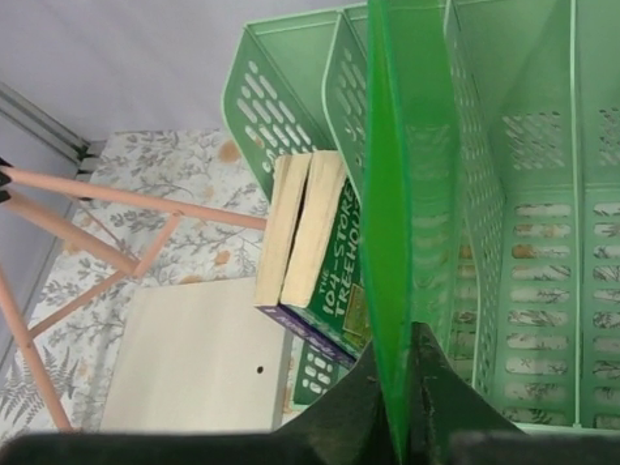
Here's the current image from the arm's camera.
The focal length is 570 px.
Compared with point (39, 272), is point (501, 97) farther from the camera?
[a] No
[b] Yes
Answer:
[a]
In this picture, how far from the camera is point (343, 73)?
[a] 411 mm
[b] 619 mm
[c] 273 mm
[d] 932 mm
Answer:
[a]
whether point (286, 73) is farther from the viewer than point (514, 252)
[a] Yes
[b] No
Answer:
[b]
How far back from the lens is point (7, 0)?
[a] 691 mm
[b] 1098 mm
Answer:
[a]
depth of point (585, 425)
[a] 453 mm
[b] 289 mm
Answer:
[a]
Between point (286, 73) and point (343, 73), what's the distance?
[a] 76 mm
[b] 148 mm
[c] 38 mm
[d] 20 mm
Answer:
[a]
